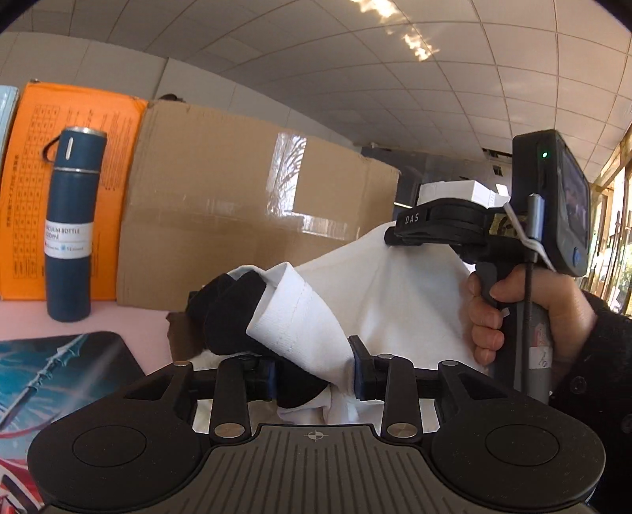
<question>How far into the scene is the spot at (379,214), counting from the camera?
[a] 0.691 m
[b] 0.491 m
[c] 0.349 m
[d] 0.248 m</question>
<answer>b</answer>
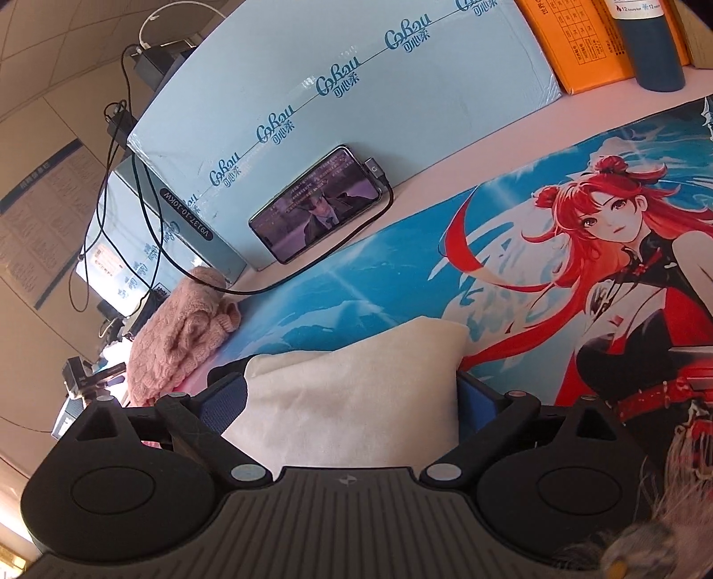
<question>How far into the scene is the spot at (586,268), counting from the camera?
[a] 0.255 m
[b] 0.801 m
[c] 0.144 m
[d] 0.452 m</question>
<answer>c</answer>
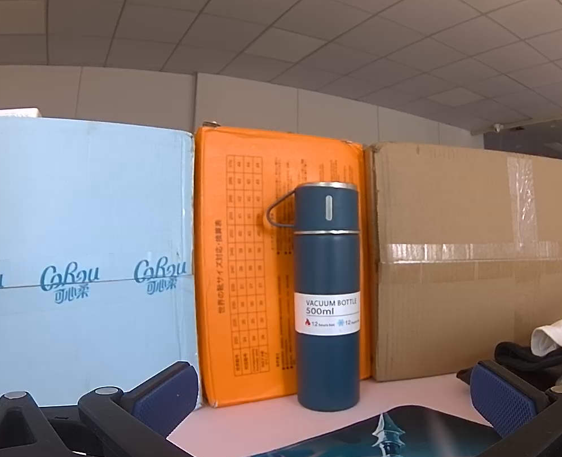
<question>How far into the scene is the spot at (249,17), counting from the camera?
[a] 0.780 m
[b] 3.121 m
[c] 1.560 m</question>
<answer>b</answer>
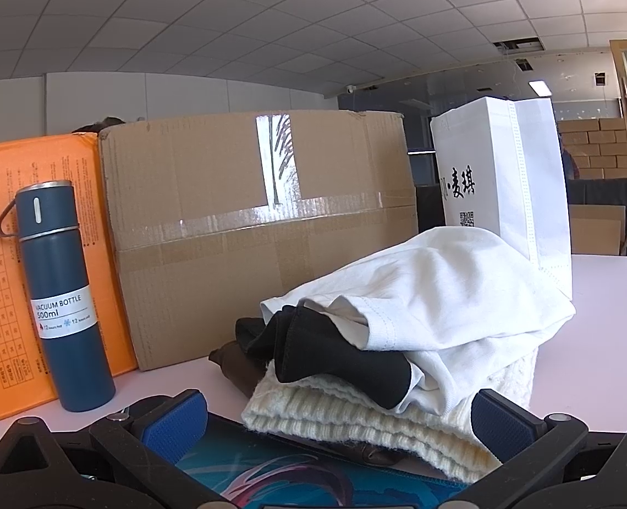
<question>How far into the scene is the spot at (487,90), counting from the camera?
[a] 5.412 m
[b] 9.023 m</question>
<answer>a</answer>
